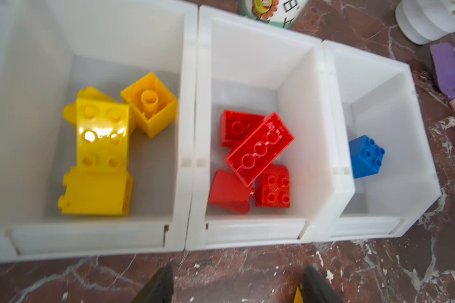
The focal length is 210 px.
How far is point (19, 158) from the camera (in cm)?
14.0
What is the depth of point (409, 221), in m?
0.228
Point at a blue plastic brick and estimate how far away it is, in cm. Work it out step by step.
Position in the image: (367, 154)
Endpoints: (364, 135), (370, 174)
Size in pixels = √((370 - 364)² + (174 - 135)²) = 39 px
Actual size ≈ 4.3 cm
Distance from the camera = focal length · actual size / size in pixels = 210 · 4.3 / 39 = 23.2 cm
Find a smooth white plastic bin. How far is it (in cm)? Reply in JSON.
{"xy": [78, 32], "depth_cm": 18.2}
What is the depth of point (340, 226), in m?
0.205
